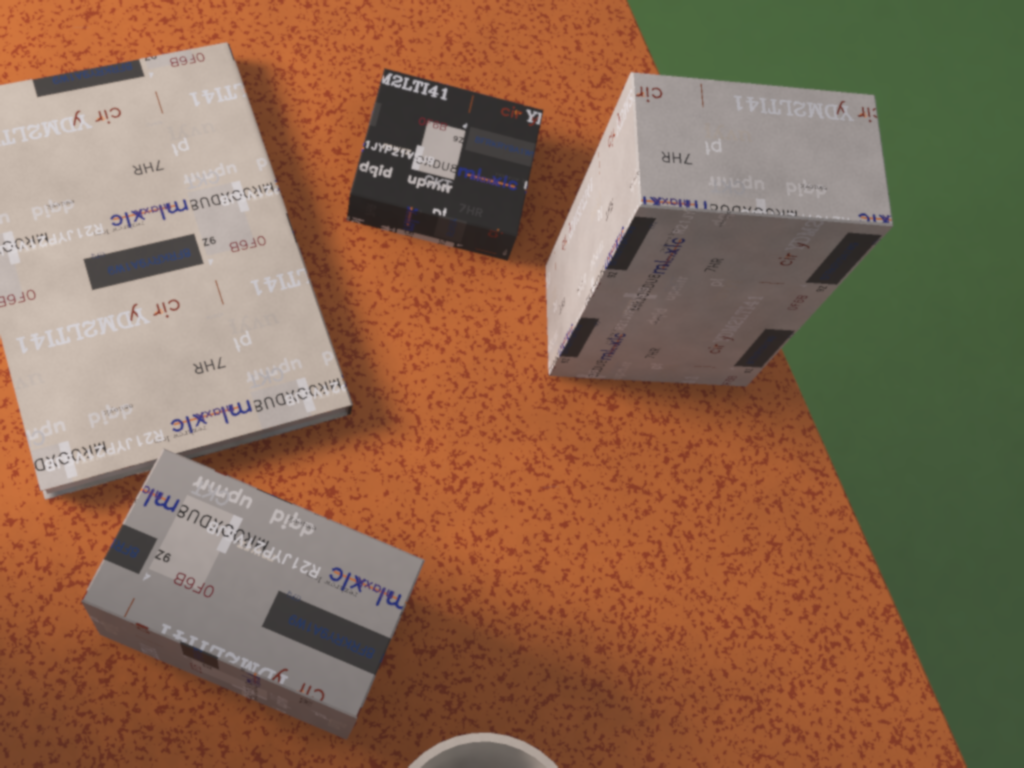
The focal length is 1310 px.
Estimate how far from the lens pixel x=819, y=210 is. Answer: 51.1 cm
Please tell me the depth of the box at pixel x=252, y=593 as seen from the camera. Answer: 52.1 cm
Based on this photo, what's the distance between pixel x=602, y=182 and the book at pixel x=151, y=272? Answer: 22.1 cm
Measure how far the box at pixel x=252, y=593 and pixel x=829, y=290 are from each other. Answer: 27.4 cm
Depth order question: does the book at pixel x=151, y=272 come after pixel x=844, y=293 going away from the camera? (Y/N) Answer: N
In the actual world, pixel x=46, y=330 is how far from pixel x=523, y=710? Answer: 27.8 cm
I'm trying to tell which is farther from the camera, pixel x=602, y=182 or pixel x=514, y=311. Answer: pixel x=514, y=311
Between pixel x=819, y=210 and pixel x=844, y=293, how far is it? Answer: 118.0 cm
